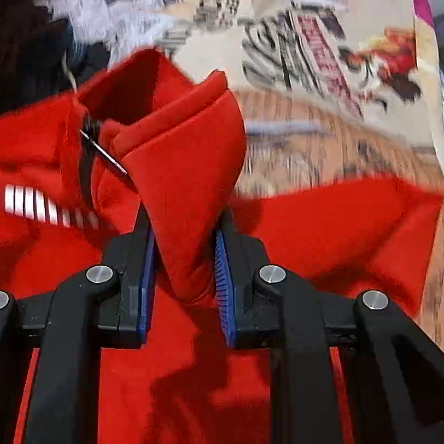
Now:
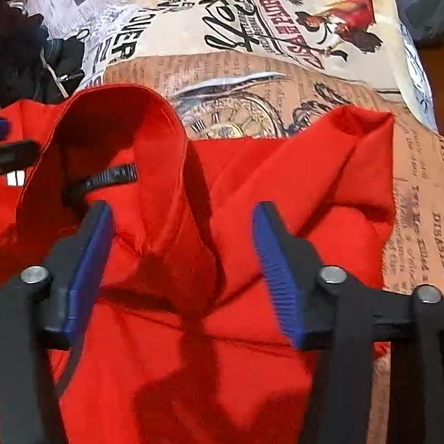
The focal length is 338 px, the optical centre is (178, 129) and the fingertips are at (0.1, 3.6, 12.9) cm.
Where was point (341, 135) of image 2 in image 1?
[381, 207]
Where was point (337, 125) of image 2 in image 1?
[379, 196]
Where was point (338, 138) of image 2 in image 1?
[377, 208]
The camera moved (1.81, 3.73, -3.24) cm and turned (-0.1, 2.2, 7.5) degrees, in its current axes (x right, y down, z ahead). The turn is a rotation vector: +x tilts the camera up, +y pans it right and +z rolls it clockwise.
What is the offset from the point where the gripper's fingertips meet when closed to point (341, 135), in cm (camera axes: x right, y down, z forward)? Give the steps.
In image 1: (381, 207)
Lens distortion: too large to triangulate
Estimated depth: about 21.8 cm
Right of the camera: about 11.4 cm
Down from the camera: about 0.5 cm
From the fingertips = (right, down, depth) - fingertips = (11.4, 0.5, 21.8) - (0.1, 3.6, 12.9) = (11.3, -3.1, 8.9) cm
Between the fingers? no
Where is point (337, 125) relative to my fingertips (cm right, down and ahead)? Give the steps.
In image 1: (379, 196)
Lens distortion: too large to triangulate
Estimated depth: about 22.4 cm
Right of the camera: about 11.4 cm
Down from the camera: about -0.3 cm
From the fingertips = (right, down, depth) - fingertips = (11.4, -0.3, 22.4) - (0.1, 3.6, 12.9) = (11.3, -3.9, 9.5) cm
Between the fingers? no
